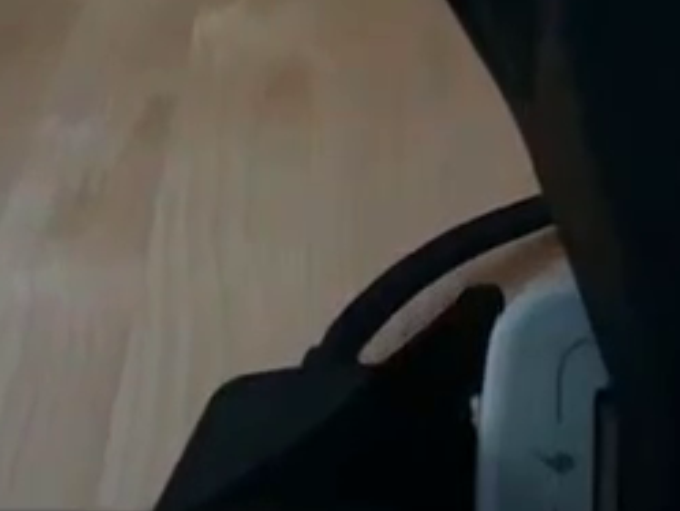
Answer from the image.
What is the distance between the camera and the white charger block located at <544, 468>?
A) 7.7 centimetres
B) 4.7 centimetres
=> A
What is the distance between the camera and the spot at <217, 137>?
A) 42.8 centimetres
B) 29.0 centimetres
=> B
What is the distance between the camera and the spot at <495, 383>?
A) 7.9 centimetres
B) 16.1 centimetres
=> A
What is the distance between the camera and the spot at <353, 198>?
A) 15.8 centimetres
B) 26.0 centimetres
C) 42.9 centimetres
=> B
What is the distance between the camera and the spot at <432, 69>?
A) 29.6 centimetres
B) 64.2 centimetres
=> A
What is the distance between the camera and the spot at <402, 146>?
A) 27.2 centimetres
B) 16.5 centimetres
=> A
